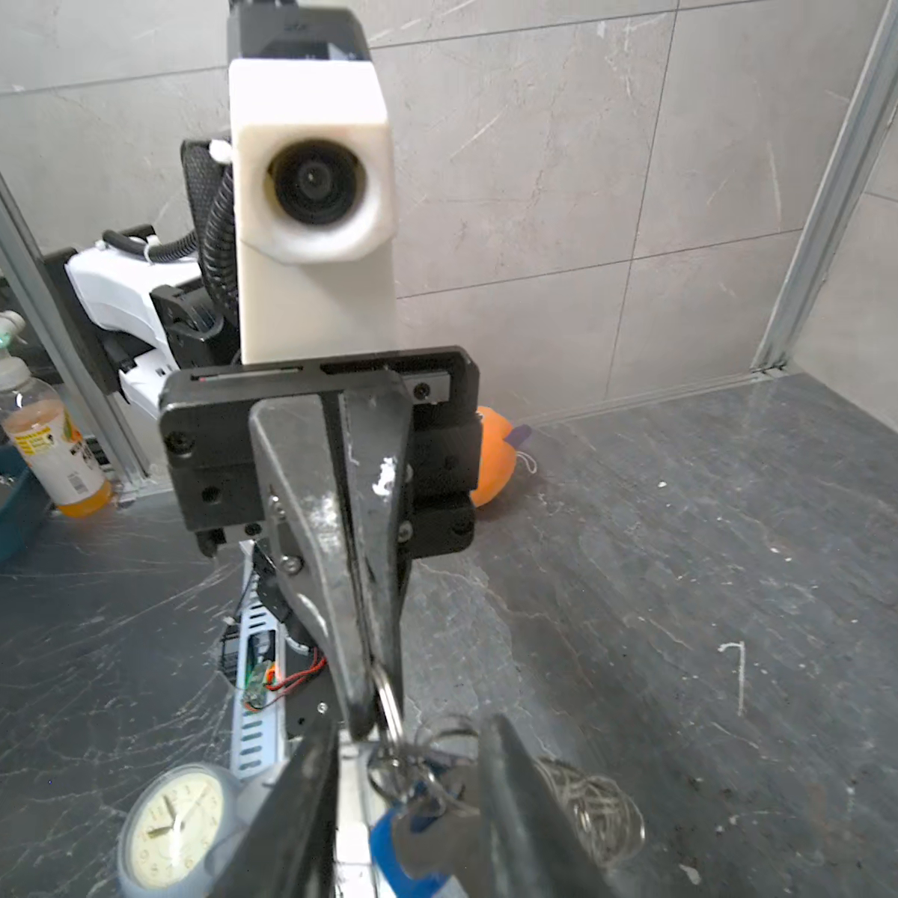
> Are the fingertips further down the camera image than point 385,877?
Nope.
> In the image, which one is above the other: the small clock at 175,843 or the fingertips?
The fingertips.
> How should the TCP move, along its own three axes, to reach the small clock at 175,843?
Left: 6.3 inches, down: 11.7 inches, forward: 5.3 inches.
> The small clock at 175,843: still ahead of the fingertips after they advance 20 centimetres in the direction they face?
Nope.
